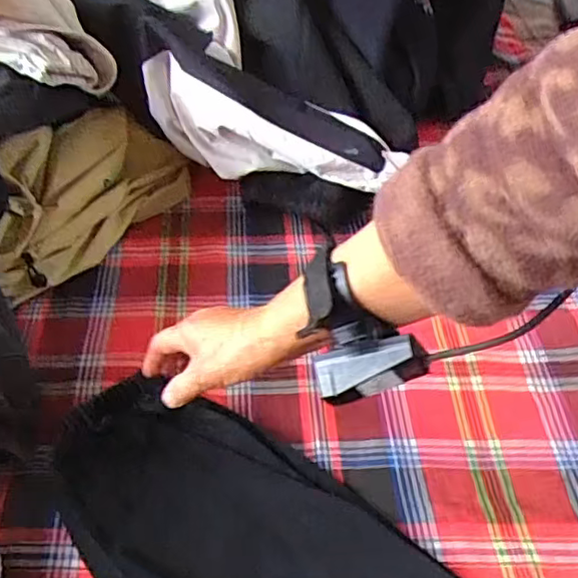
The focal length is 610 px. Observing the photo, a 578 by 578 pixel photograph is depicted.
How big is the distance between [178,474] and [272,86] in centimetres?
43.2

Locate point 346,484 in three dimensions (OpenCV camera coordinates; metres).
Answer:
(0.048, 0.166, 0.520)

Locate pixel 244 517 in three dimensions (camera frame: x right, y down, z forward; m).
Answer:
(-0.036, 0.186, 0.496)

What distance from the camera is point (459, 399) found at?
1.862 ft

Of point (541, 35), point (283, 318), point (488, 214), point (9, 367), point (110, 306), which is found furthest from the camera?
point (541, 35)

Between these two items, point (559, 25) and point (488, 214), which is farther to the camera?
point (559, 25)

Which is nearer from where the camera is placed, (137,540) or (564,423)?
(137,540)

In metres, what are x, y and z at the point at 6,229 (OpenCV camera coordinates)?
(-0.278, -0.058, 0.590)

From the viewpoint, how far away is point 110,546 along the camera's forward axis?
1.529 feet

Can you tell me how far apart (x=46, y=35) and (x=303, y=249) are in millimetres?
346

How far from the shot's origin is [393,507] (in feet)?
1.668

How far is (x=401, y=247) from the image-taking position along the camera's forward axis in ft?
1.139

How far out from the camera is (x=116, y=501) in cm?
48.4

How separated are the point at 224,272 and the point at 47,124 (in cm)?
24.7

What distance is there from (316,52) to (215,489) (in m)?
0.502

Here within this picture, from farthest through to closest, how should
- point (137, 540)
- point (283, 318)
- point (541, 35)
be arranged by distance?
point (541, 35) > point (137, 540) > point (283, 318)

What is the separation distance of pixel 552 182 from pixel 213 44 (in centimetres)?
52.7

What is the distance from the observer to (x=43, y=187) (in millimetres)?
723

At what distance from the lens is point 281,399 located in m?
0.575

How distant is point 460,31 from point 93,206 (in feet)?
1.689

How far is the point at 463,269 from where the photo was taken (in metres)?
0.336

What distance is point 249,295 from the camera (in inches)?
25.38

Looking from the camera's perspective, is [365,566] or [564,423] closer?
[365,566]
